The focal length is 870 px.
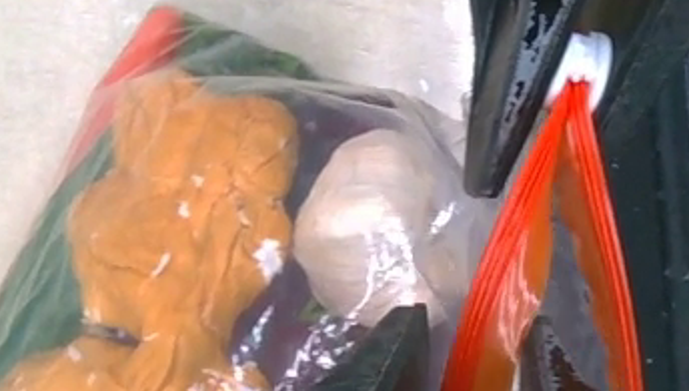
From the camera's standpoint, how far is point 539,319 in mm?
132

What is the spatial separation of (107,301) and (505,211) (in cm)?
11.6

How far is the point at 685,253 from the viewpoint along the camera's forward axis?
1.170 ft

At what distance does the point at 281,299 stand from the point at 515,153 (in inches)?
3.16

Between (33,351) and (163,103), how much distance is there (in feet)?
0.23

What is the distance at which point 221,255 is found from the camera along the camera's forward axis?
0.709 feet

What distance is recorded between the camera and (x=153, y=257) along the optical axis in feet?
0.72

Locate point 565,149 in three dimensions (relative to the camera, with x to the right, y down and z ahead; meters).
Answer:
(0.037, -0.008, 0.141)

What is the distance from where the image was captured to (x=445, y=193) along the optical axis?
19.9 cm

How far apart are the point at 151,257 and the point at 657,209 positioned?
0.23 meters

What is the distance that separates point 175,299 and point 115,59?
151mm

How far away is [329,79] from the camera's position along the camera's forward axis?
1.143ft

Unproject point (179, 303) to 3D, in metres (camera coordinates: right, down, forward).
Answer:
(-0.037, 0.025, 0.215)

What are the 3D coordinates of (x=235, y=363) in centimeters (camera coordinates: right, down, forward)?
(-2.4, 3.9, 20.9)

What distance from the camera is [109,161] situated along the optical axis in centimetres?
24.0

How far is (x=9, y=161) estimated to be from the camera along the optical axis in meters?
0.33

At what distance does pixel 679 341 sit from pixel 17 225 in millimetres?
263

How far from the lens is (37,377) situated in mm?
222
